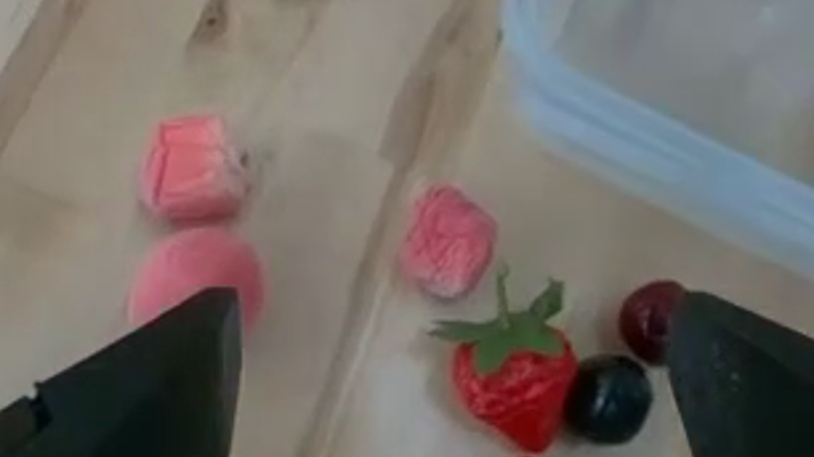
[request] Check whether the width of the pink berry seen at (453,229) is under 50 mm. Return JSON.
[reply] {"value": true}
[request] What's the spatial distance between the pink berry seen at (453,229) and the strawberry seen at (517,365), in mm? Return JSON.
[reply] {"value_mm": 40}
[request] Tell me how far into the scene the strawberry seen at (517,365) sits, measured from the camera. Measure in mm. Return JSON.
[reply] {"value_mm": 214}
